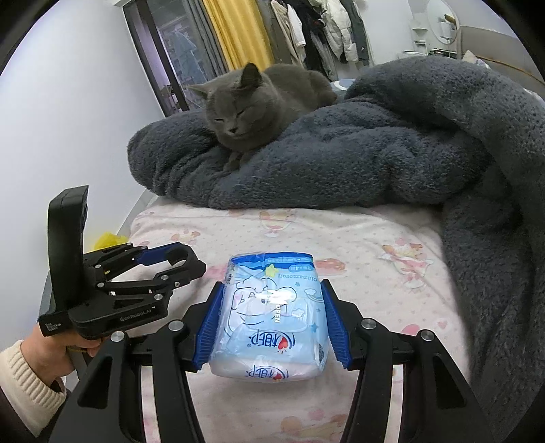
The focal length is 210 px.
The spot at (300, 276) and the spot at (165, 283): which of them is farther from the lens? Use a full sentence.
Comparing the spot at (165, 283) and the spot at (300, 276), the more distant object is the spot at (165, 283).

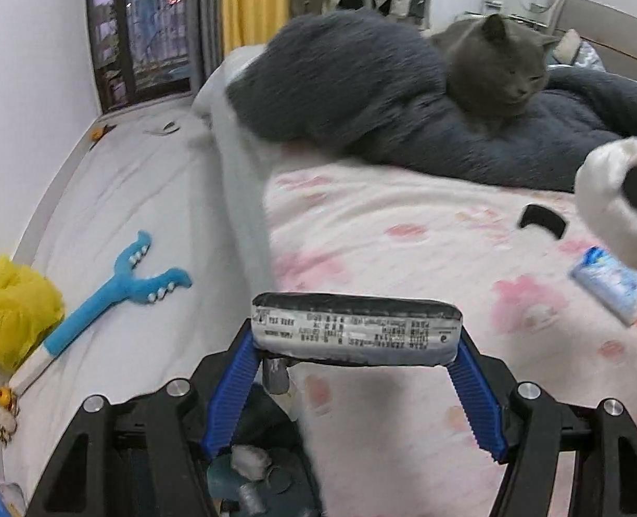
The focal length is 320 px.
The spot at (205, 262) and the spot at (456, 192): which of them is farther from the lens? Use a full sentence.
Comparing the spot at (456, 192) and the spot at (205, 262), the more distant object is the spot at (205, 262).

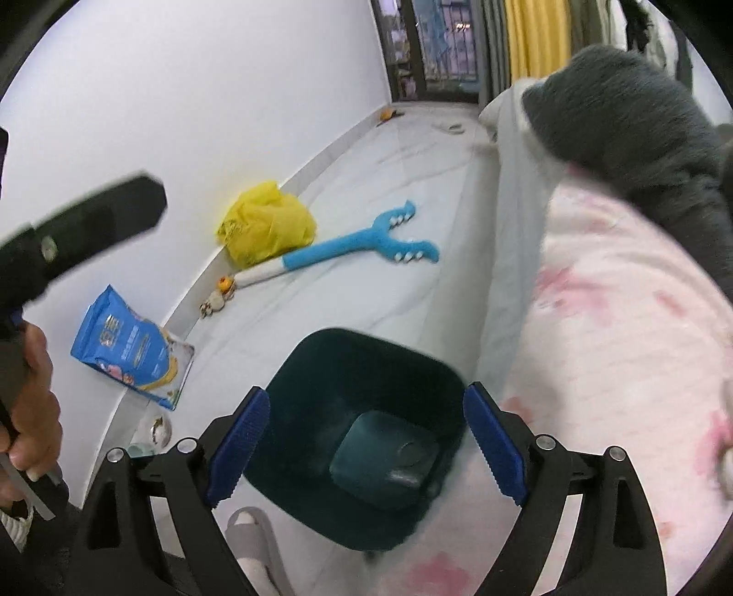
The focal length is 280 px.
The spot at (282, 367) and the spot at (349, 318): which of them is farther from the lens? Use a full sentence.
Comparing the spot at (349, 318) and the spot at (282, 367), the more distant object is the spot at (349, 318).

